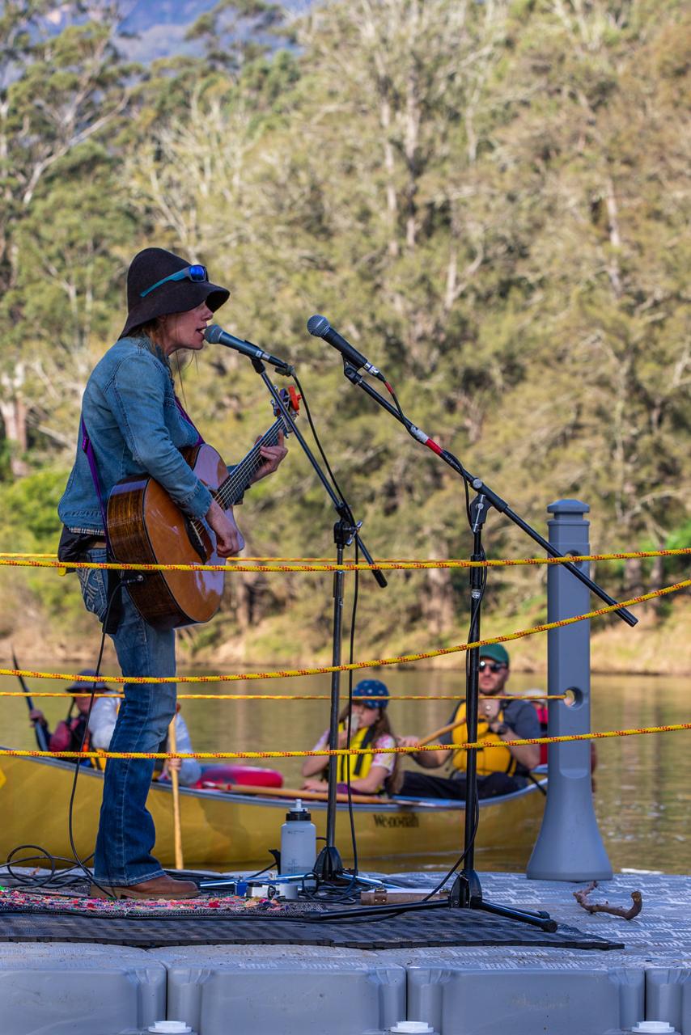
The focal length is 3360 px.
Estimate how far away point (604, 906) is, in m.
10.242
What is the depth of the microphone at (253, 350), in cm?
1069.5
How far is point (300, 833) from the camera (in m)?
11.437
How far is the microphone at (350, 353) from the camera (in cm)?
1061.7
